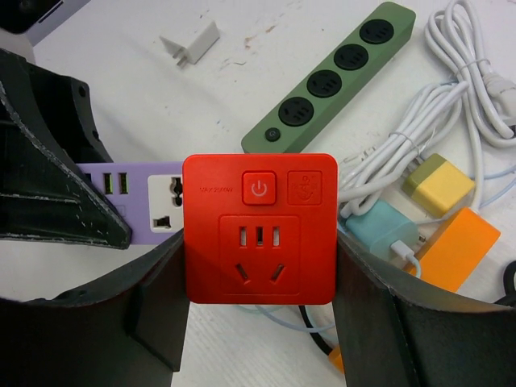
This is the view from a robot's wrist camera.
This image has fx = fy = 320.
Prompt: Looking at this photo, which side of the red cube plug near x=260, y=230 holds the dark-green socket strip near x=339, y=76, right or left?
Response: right

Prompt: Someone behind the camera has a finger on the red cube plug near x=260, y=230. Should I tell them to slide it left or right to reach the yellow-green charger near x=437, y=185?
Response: right

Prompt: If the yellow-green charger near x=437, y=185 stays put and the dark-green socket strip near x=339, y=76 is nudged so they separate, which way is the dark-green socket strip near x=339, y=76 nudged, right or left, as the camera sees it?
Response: left

